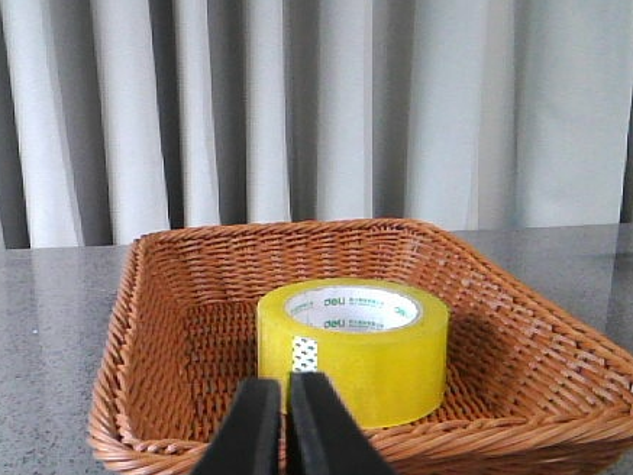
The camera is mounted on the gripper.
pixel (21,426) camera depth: 392 millimetres
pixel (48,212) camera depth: 736 millimetres
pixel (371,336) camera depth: 364 millimetres
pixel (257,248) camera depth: 561 millimetres
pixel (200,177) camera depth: 746 millimetres
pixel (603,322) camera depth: 552 millimetres
